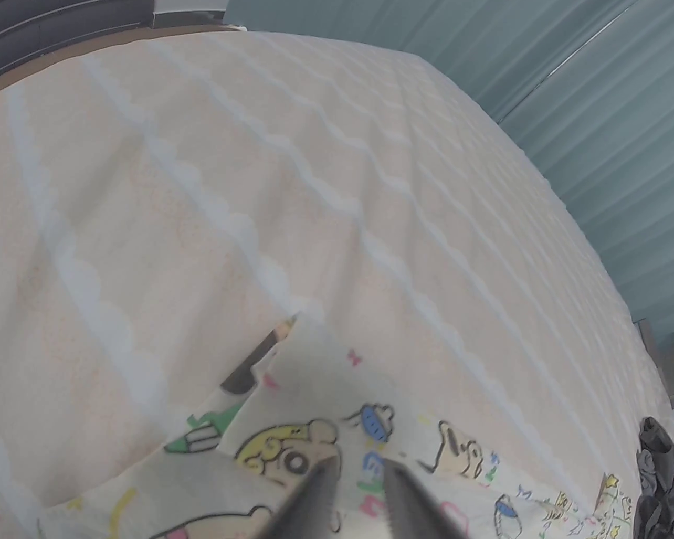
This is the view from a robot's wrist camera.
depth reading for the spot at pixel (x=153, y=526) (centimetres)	5
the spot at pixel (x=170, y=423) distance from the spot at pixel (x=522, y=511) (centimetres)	22
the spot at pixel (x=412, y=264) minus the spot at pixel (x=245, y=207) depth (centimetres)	4
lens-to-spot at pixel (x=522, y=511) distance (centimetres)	11
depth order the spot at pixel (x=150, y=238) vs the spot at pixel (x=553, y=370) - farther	spot at pixel (x=553, y=370)
